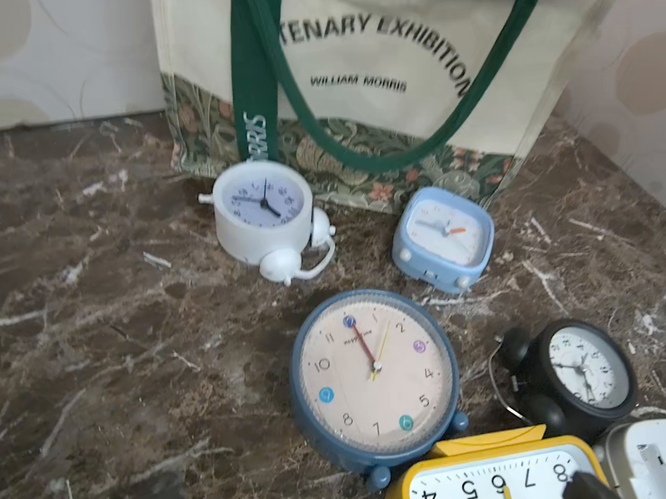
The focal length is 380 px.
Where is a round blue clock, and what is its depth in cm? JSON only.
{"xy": [373, 356], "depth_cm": 28.7}
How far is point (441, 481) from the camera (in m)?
0.248
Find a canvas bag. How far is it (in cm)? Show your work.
Location: (369, 58)
Edges: (162, 72), (566, 72)
Apparent size = 566 - 162 = 404 px
Physical size ≈ 33.5 cm
Distance from the camera = focal length × physical size / apparent size = 380 × 33.5 / 404 = 31.5 cm
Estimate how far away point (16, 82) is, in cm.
38.3
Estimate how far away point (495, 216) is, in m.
0.456
